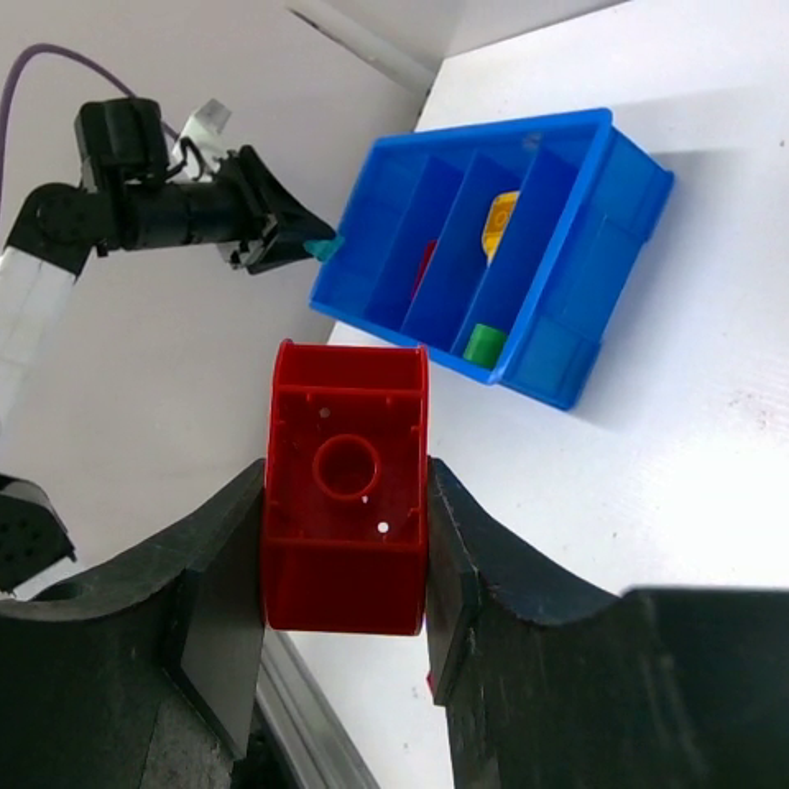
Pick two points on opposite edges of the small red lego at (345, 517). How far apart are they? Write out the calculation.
True span: about 5.8 cm
Endpoints: (340, 630), (353, 347)
Span in pixels = sqrt((353 - 340)^2 + (630 - 347)^2) = 283 px
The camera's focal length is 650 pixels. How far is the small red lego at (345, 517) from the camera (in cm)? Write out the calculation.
Distance from the camera = focal length * true span / span in pixels = 650 * 5.8 / 283 = 13.3 cm
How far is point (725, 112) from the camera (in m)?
0.446
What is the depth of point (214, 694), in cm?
8.9
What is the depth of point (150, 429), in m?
0.809
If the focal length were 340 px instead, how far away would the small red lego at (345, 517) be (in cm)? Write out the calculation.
Distance from the camera = focal length * true span / span in pixels = 340 * 5.8 / 283 = 7.0 cm
